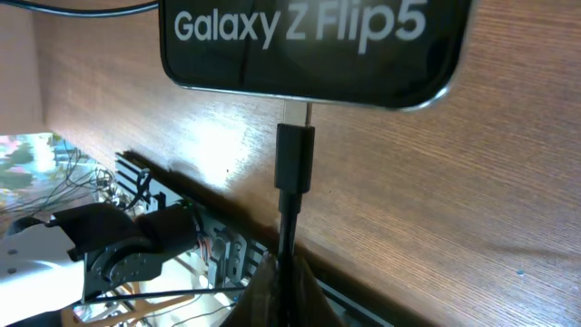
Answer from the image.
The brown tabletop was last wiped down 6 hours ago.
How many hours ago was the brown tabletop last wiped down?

It was last wiped down 6 hours ago.

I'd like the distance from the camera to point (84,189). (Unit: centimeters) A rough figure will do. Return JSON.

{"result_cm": 217}

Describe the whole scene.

A glossy black item printed with "Galaxy Z Flip5" is at the top, above a brown wood-grain surface. A slim black part reaches up from the bottom toward it. Black and white machine parts and a clutter of cables are visible at the lower left.

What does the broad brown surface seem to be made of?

It seems to be made of wood or a wood-grain laminate.

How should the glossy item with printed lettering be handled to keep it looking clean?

Hold it gently by the edges.

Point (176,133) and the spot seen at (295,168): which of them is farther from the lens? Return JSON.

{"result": "point (176,133)"}

